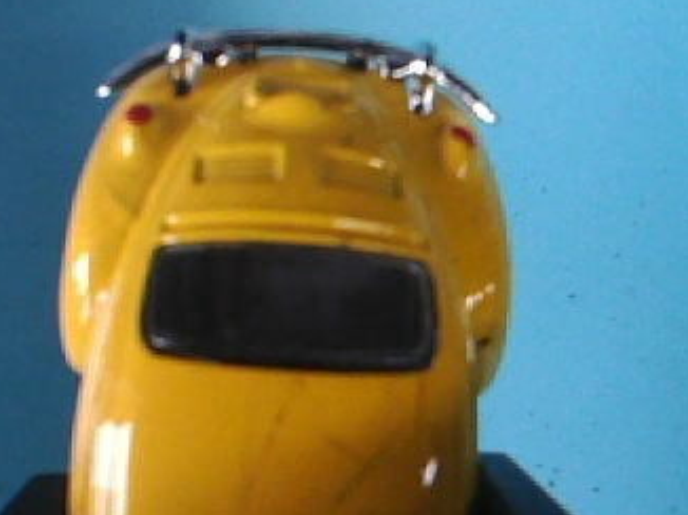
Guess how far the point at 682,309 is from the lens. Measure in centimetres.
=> 21.2
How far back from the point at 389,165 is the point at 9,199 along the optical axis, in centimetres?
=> 12.2
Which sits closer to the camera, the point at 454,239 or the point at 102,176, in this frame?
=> point at 102,176
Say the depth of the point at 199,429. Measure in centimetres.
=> 9.0
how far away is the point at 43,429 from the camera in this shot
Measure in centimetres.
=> 21.4
